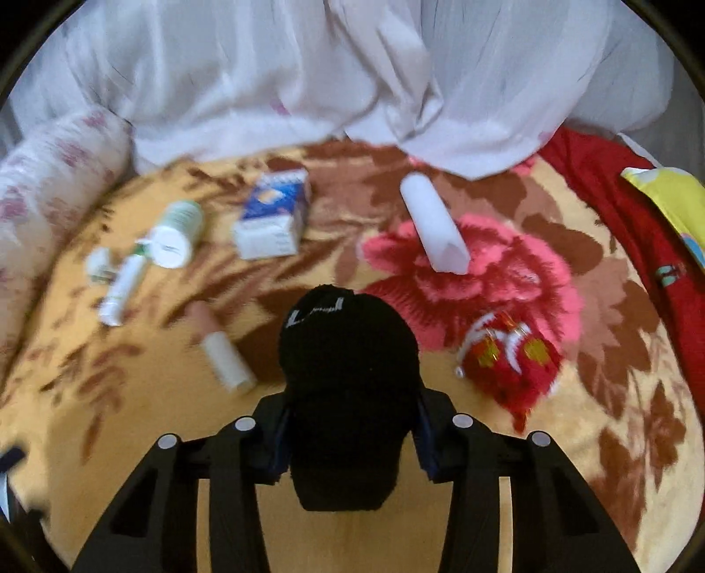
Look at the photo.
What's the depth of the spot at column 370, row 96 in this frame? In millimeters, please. The camera is 312 millimeters from the spot at column 370, row 96.
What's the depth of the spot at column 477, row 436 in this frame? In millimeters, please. The camera is 69 millimeters from the spot at column 477, row 436.
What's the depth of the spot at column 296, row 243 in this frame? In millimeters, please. The camera is 213 millimeters from the spot at column 296, row 243.
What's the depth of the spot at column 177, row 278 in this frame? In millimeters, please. The camera is 216 millimeters from the spot at column 177, row 278.
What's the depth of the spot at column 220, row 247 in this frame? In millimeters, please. The camera is 237 millimeters from the spot at column 220, row 247.
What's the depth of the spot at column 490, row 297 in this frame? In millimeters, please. The camera is 190 millimeters from the spot at column 490, row 297.
